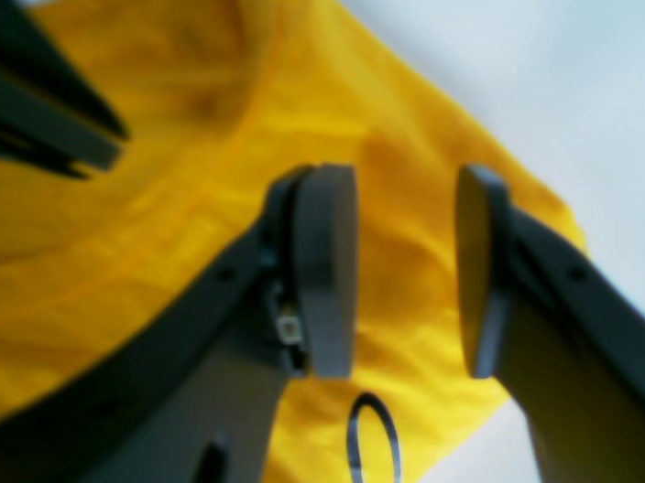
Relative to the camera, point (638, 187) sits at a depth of 20 centimetres.
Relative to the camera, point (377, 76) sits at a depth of 20 centimetres.
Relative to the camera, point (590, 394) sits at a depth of 6 centimetres.
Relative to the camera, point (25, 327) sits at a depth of 20 centimetres.
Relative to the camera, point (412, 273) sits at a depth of 19 centimetres.
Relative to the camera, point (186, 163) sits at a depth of 20 centimetres.
